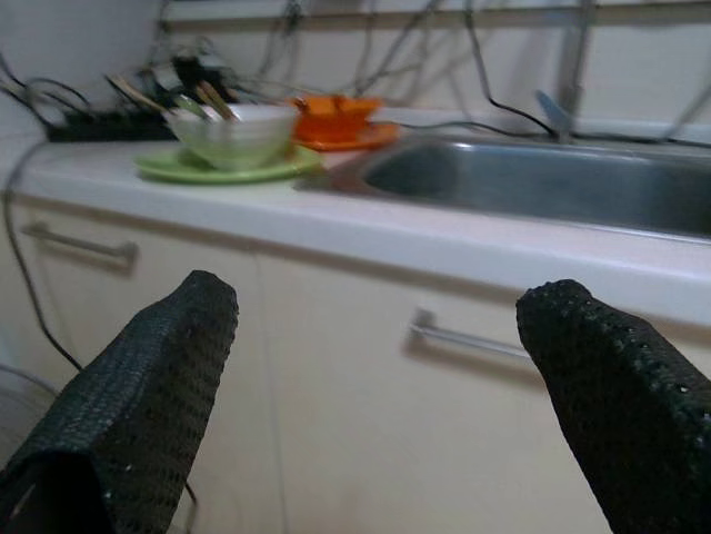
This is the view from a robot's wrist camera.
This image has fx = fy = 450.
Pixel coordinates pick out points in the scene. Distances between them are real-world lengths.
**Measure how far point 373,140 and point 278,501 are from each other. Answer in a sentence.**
The distance is about 54.8 cm.

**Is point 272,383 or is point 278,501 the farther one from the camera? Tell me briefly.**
Point 278,501, by depth.

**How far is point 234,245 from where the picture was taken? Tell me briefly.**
45.5 cm.

